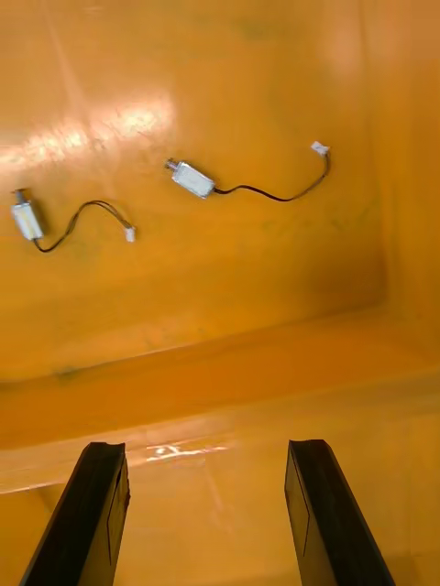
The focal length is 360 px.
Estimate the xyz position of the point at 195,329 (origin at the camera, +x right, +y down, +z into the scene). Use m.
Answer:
(-0.010, 0.030, 0.243)

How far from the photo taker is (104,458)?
92 millimetres

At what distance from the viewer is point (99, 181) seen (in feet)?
0.68

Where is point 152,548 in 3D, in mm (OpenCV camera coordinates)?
(-54, 244, 327)

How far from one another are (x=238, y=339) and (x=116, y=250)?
0.10 m

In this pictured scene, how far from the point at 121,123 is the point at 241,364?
0.15 m

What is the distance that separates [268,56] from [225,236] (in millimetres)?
97

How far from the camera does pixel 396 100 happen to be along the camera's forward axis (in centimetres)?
17.6

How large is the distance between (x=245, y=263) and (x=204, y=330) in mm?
54

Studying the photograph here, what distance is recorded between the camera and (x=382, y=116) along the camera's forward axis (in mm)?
190

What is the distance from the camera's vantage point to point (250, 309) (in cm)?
23.7

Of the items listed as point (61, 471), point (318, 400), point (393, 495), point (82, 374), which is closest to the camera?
point (318, 400)

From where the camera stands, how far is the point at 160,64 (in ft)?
0.61

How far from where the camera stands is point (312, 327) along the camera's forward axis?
235 mm

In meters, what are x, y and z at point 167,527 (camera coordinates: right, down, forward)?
(-0.039, 0.217, 0.316)

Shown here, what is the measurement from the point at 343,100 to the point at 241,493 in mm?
299

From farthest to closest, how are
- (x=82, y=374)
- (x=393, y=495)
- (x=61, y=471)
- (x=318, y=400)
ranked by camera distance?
(x=393, y=495)
(x=82, y=374)
(x=61, y=471)
(x=318, y=400)

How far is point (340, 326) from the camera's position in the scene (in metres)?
0.23

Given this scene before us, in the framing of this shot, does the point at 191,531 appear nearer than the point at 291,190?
No

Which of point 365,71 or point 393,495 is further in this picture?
point 393,495

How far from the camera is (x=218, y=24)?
0.18 meters

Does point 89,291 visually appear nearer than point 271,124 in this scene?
No

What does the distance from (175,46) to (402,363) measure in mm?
200
